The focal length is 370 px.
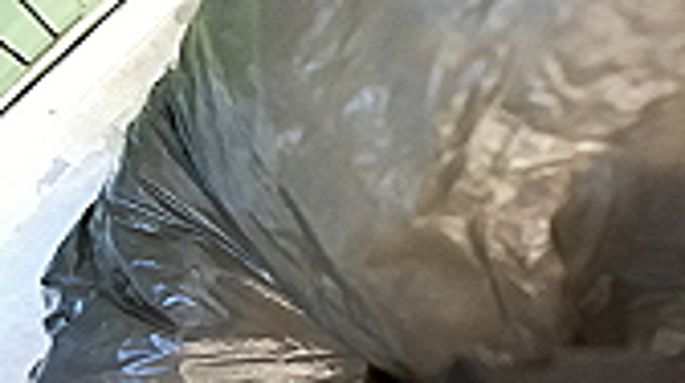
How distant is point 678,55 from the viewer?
8.9 centimetres

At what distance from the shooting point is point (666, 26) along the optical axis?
0.259 feet
